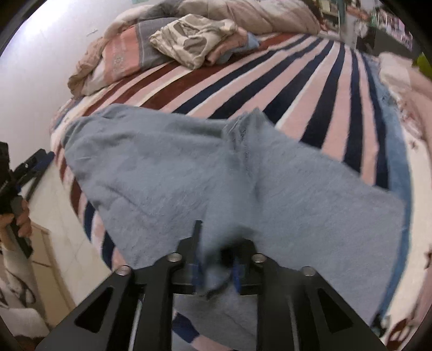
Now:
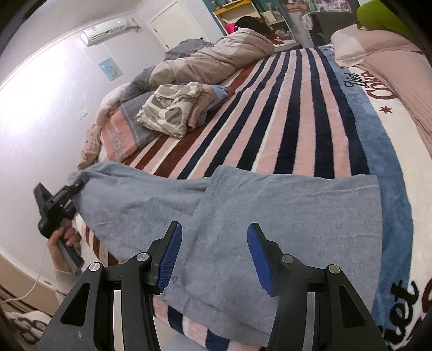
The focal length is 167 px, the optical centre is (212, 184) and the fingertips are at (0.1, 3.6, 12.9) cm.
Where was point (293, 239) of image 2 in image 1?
[323, 234]
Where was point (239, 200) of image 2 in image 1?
[269, 161]
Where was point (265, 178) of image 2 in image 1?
[303, 148]
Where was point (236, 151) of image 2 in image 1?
[259, 101]
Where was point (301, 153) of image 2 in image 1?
[332, 136]
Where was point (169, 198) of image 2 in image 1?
[170, 134]
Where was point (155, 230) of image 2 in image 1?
[141, 167]
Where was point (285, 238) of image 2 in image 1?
[316, 230]
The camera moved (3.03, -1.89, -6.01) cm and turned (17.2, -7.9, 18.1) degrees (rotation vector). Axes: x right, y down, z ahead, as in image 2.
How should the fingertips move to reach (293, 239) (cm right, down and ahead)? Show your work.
Same point in image 1: (323, 234)
Lens distortion: too large to triangulate
Depth ≈ 15.8 cm
Right of the camera ≈ 8.8 cm
Down from the camera ≈ 6.0 cm
From the fingertips = (right, down, depth) - fingertips = (8.8, 6.0, 15.8) - (0.1, 3.6, 12.9) = (8.7, 2.4, 2.9) cm
Is that point where the fingertips would close? no
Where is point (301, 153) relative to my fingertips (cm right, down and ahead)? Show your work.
Same point in image 1: (332, 136)
Lens distortion: too large to triangulate
Depth ≈ 24.5 cm
Right of the camera ≈ 14.9 cm
Down from the camera ≈ -5.1 cm
From the fingertips = (right, down, depth) - fingertips = (14.9, -5.1, 24.5) - (0.1, 3.6, 12.9) = (14.8, -8.7, 11.6) cm
Is that point where the fingertips would close? no
